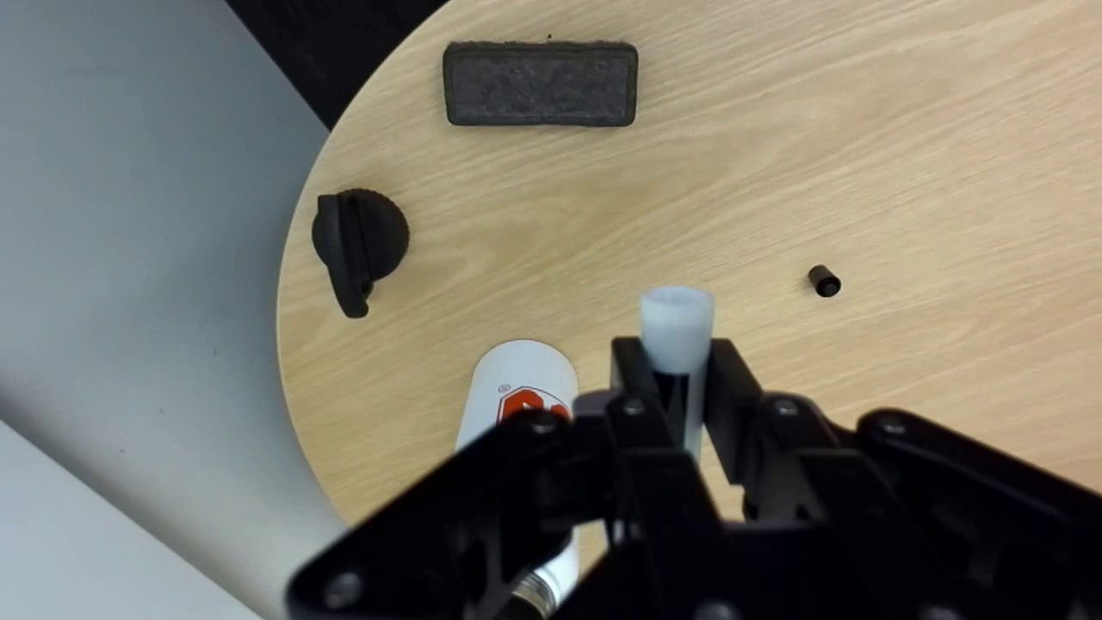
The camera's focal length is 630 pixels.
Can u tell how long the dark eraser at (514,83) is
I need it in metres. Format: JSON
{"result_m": 0.122}
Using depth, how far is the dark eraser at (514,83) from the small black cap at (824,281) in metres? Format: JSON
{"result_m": 0.267}
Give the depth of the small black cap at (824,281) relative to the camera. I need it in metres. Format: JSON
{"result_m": 0.473}
